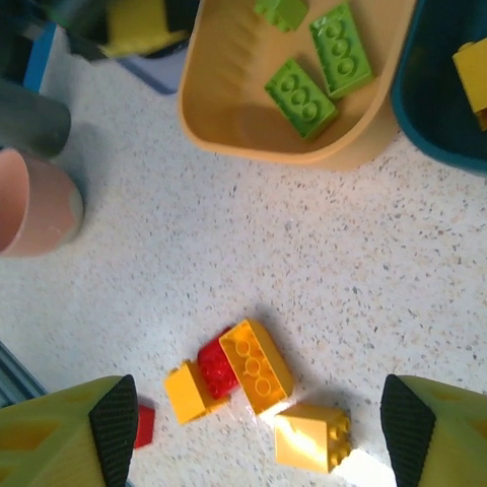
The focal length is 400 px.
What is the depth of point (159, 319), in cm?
37.9
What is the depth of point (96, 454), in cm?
7.1
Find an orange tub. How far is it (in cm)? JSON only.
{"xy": [229, 117], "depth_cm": 33.5}
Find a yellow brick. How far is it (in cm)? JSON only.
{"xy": [310, 433], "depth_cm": 25.1}
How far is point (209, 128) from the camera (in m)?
0.309
